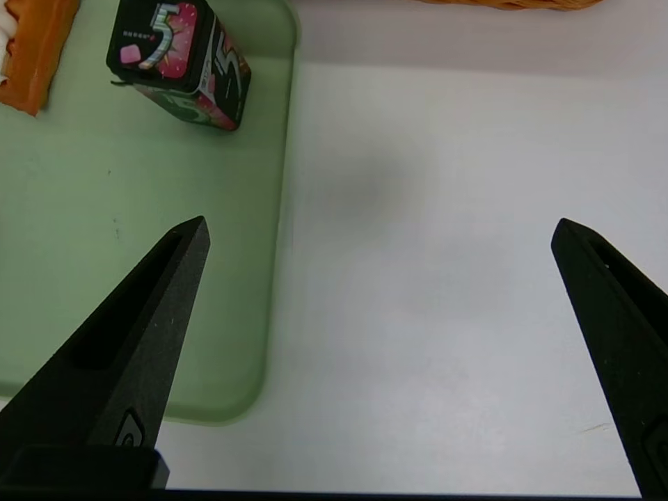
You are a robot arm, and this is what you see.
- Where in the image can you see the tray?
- x=225, y=269
